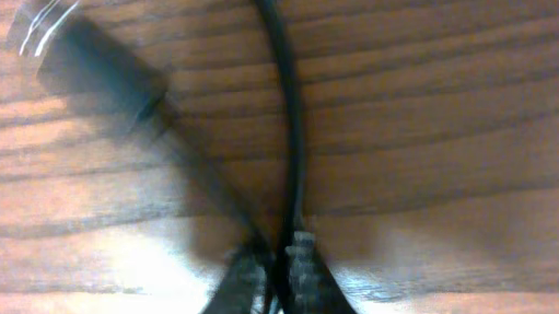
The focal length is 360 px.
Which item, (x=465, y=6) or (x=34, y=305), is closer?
(x=465, y=6)

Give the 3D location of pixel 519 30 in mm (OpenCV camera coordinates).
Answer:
(57, -30, 83)

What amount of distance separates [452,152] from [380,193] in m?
0.021

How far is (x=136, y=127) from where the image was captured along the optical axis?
94 mm

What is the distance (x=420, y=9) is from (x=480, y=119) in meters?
0.031

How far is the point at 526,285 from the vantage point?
3.81 inches

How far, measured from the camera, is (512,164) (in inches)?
3.55

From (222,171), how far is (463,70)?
6.6 cm

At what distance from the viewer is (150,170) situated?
96 millimetres

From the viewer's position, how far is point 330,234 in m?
0.097

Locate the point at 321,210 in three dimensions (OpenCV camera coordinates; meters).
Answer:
(0.011, 0.014, 0.096)

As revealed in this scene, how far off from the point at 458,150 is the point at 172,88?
0.246 feet

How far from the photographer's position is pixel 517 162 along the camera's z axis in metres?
0.090

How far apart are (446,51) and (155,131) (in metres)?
0.076

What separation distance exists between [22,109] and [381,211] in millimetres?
101

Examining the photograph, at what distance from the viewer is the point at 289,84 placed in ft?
0.293

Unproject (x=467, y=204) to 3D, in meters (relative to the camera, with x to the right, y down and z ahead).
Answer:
(0.049, 0.012, 0.093)

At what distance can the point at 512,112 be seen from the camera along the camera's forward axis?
0.287 feet

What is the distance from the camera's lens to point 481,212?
9.3cm

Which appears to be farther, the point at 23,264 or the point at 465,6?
the point at 23,264
